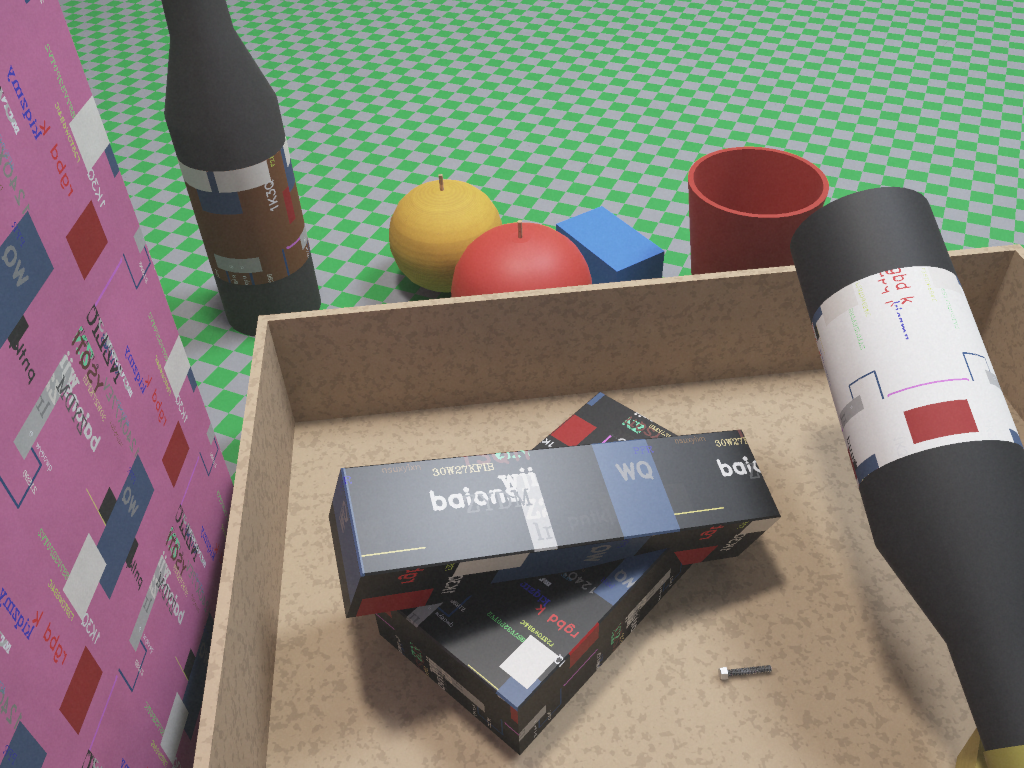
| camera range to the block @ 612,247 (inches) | 22 |
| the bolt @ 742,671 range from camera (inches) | 15 |
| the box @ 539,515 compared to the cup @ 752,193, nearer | box |
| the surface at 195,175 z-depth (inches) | 19 |
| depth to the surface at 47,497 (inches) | 10 |
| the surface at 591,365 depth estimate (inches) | 20 |
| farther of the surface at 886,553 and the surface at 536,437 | surface at 536,437 |
